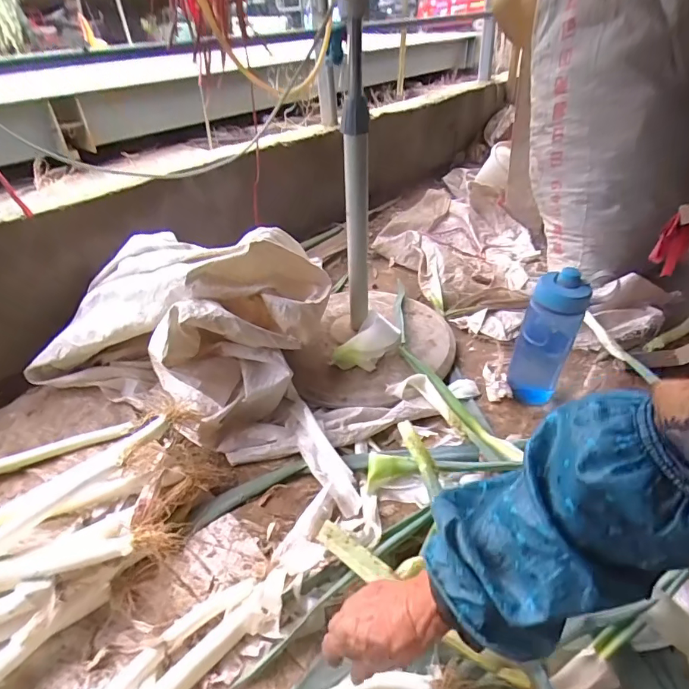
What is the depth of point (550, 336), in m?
0.718
